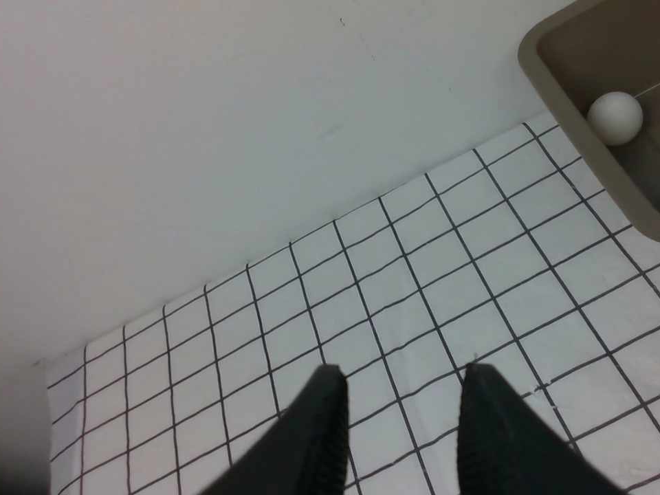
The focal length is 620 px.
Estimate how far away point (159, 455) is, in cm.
51.2
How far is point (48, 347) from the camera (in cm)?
62.2
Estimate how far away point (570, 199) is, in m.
0.48
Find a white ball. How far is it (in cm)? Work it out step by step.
Position in the image: (615, 117)
Opposite edges: (597, 99), (634, 136)
Size in the image = √((634 − 597)² + (136 − 99)²) = 52 px
Actual size ≈ 4.0 cm
Depth = focal length × actual size / size in the image = 620 × 4.0 / 52 = 47.7 cm
